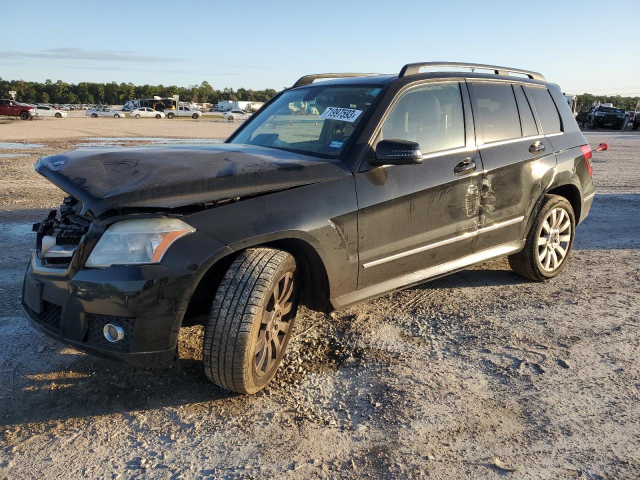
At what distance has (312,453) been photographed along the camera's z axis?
2479 mm

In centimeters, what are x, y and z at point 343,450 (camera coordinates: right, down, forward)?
(11, 100, 249)

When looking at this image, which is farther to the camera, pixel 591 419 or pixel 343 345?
pixel 343 345

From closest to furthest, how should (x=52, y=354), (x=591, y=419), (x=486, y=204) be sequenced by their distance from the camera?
(x=591, y=419) < (x=52, y=354) < (x=486, y=204)

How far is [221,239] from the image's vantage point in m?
2.68

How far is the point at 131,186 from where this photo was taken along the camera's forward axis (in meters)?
2.63

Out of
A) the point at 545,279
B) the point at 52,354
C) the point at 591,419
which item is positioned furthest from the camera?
the point at 545,279

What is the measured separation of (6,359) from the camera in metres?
3.30

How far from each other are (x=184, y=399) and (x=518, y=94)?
148 inches

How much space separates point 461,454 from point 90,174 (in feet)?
7.86

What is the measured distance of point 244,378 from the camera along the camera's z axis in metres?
2.79

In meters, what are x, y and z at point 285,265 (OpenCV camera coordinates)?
(-0.19, 0.14, 2.92)

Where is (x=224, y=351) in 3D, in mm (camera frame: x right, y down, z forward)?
(-500, 581, 2730)

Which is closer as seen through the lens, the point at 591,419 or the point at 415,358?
the point at 591,419

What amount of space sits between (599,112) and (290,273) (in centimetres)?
3873

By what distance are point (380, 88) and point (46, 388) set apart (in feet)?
9.40

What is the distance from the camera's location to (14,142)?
60.3 ft

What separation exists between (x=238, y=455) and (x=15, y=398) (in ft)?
4.51

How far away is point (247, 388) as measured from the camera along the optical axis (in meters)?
2.85

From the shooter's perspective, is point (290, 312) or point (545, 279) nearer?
point (290, 312)

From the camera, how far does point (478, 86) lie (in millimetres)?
4238

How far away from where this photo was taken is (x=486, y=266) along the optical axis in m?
5.47

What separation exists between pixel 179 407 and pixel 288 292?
869 mm
